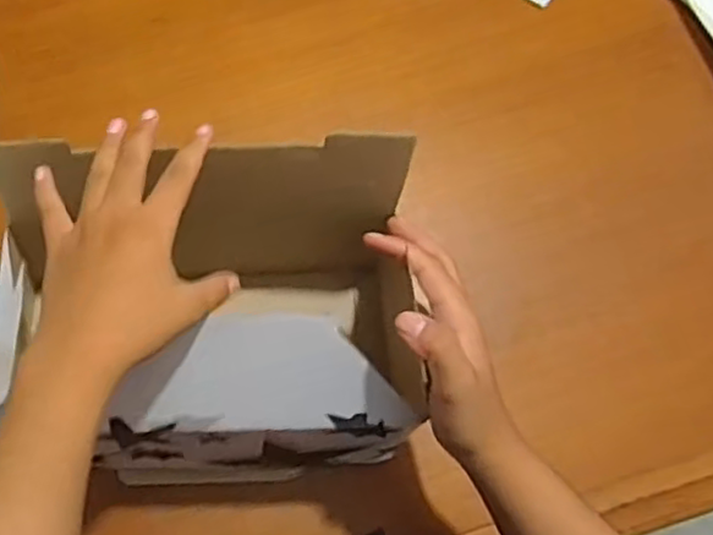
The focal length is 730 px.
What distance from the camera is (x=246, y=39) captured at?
0.671 metres

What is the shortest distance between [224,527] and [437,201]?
31.8 cm

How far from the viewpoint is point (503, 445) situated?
431 millimetres

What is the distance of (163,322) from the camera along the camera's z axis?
368 millimetres

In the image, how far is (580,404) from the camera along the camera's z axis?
2.034ft

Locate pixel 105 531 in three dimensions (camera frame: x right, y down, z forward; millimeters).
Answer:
(-182, 190, 520)

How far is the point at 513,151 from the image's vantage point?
2.193 ft

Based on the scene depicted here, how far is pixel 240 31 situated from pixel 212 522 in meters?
0.429

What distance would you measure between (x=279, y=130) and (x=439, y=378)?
320 millimetres

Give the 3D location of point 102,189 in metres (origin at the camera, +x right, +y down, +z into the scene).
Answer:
(-0.142, -0.044, 0.389)

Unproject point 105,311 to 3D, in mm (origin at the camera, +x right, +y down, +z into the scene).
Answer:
(-126, 22, 353)

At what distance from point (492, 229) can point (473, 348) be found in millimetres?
228

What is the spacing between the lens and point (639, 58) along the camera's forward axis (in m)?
0.702

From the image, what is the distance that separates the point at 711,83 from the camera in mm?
707

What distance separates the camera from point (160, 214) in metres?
0.382

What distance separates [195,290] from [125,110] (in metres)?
0.337

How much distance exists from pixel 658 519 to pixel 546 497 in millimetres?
216

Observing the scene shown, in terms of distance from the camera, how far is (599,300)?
63.8cm
